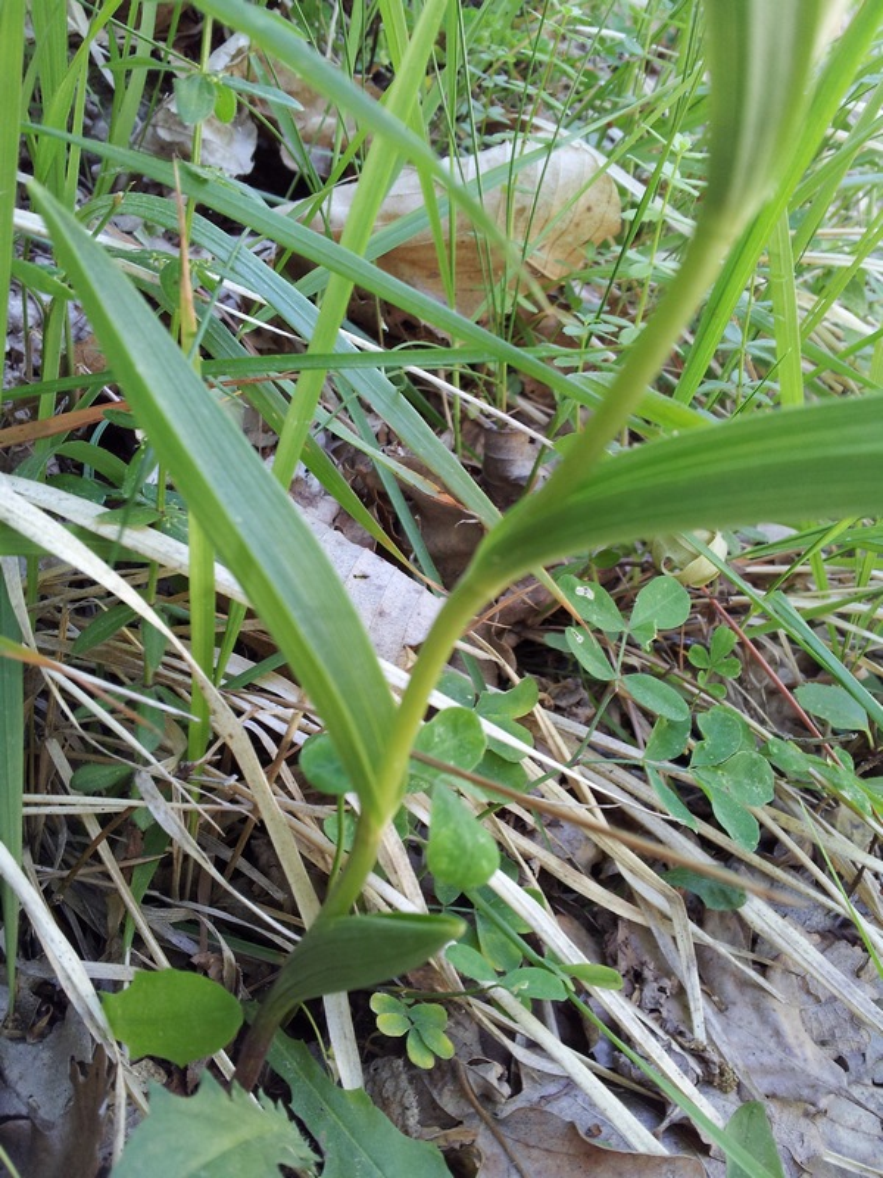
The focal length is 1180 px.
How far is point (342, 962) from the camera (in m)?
0.165
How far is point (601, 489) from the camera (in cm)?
14.1
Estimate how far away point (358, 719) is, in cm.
15.2
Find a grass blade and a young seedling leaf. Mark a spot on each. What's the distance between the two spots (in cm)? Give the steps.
Grass blade: pixel (237, 507), depth ≈ 15.1 cm
Young seedling leaf: pixel (174, 1015), depth ≈ 18.4 cm
Gap in the image plane ≈ 7.8 cm
Depth gap = 18.4 - 15.1 = 3.3 cm
Distance = √(gap in the image plane² + depth gap²) = √(7.8² + 3.3²) = 8.5 cm
